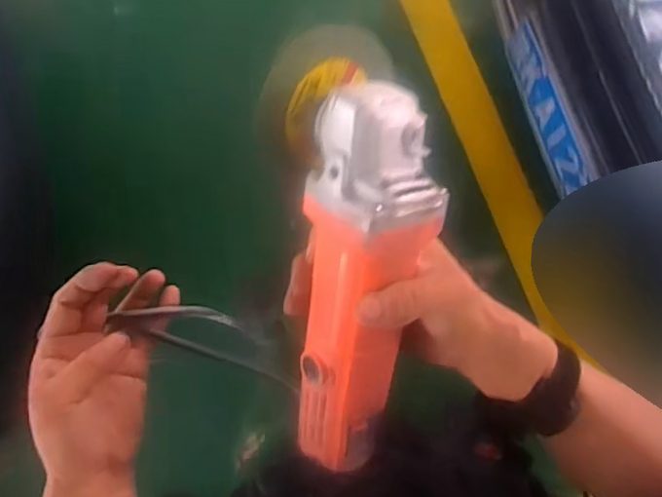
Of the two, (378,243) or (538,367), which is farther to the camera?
(538,367)

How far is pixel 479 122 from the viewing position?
158.9cm

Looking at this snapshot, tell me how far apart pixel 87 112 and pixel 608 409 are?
5.361 feet

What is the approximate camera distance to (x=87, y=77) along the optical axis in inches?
65.39

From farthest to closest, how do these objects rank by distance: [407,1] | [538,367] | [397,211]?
[407,1] > [538,367] > [397,211]

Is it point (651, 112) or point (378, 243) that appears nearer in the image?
point (378, 243)

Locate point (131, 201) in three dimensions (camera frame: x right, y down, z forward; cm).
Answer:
(-58.7, -13.9, 171.2)

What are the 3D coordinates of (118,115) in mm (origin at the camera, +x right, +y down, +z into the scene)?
(-622, -389, 1699)

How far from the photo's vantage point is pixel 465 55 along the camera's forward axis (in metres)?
1.592

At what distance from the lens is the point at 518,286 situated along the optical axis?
5.198 feet

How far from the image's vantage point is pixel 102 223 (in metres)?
1.673

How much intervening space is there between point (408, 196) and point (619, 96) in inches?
31.41

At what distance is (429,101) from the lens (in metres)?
1.723

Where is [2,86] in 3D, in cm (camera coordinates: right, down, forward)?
(-76.1, -37.5, 134.4)

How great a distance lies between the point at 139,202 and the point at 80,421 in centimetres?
142.1

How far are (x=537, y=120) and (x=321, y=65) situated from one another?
3.092ft

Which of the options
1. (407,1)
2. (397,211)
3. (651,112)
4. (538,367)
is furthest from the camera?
(407,1)

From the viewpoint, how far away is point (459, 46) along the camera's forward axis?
62.61 inches

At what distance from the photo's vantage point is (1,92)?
134.2 cm

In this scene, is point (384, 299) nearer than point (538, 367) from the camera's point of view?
Yes

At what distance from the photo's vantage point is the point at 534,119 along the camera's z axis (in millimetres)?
1186

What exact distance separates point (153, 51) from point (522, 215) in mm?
1162

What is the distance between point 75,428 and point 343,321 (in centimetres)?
19.0
